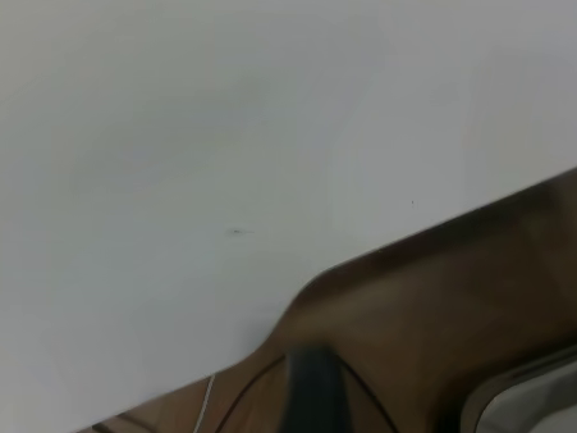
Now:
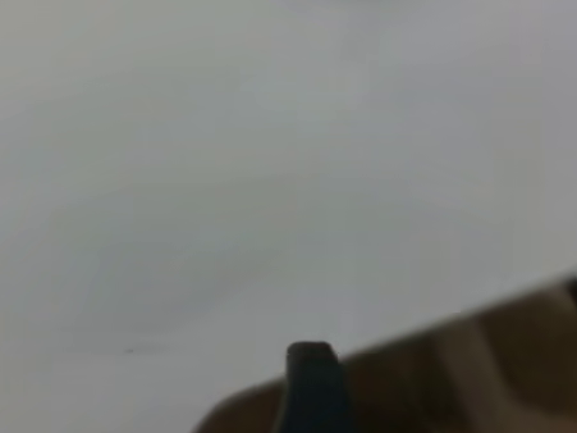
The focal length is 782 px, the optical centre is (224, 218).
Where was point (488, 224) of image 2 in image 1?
out of view
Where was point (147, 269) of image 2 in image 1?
[210, 152]
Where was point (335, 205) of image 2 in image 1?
[408, 59]
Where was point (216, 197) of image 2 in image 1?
[275, 65]
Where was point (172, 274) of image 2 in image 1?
[236, 155]
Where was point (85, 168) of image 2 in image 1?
[129, 49]
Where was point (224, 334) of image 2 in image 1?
[298, 214]
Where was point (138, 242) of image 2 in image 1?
[197, 125]
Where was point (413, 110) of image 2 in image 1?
out of view
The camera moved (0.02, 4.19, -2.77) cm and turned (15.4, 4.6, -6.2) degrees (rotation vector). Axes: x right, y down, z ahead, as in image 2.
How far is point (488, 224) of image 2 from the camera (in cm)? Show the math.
Match in image 1: out of view, so can't triangulate
Depth by eye ≈ 39.8 cm
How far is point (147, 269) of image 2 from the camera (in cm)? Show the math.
Match in image 1: (210, 152)
Lens distortion: small
Corrected for the turn = (210, 152) rotated by (-15.4, -4.6, 6.2) degrees = (142, 359)
Disparity in y = 359 − 269 = 90 px
Pixels from centre = 359 − 218 = 141 px
Depth = (focal length × move down − pixels from centre × move ahead) / disparity = (782 × 4.19 − 141 × (-2.77)) / 90 = (3276.58 − (-390.57)) / 90 = 3667.15 / 90 = 40.7 cm
